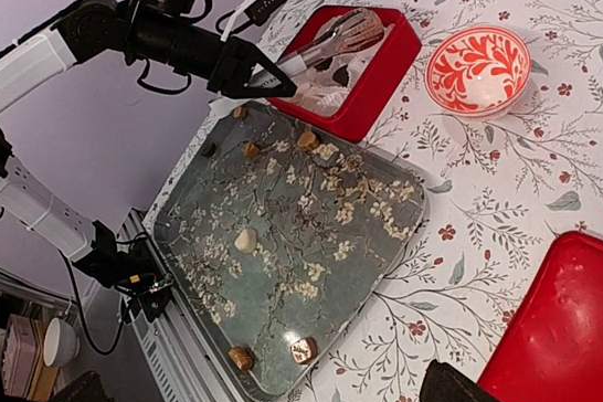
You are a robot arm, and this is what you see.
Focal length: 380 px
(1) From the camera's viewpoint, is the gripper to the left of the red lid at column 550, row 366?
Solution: Yes.
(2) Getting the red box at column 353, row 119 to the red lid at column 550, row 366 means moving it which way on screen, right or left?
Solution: right
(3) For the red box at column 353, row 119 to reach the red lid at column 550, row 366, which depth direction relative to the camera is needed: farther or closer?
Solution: closer
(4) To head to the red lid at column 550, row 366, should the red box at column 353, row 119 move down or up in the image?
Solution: down
